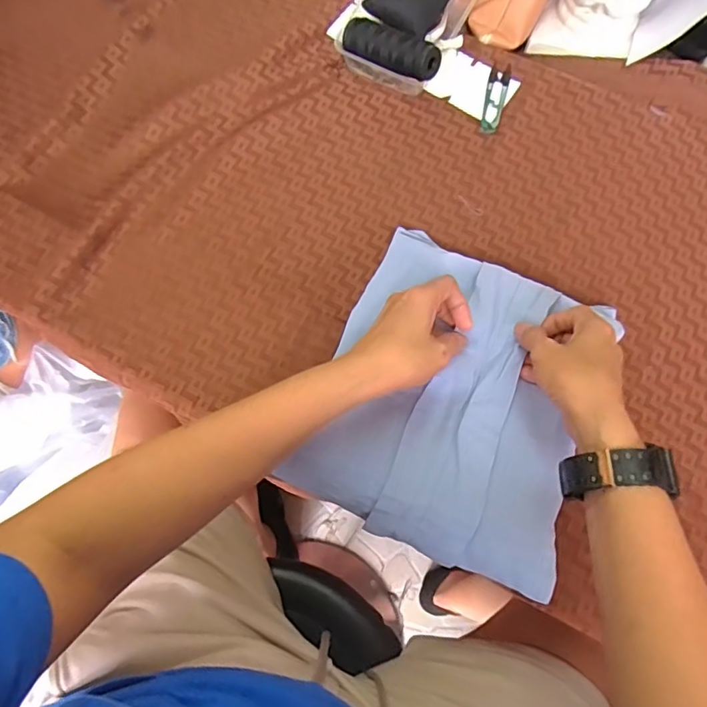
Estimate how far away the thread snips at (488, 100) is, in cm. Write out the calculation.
Opposite edges: (507, 67), (491, 134)
Real size ≈ 7.9 cm
Apparent size = √((507 − 491)² + (134 − 67)²) = 69 px
Focal length ≈ 520 px
Distance = focal length × real size ÷ apparent size = 520 × 7.9 ÷ 69 = 59.5 cm
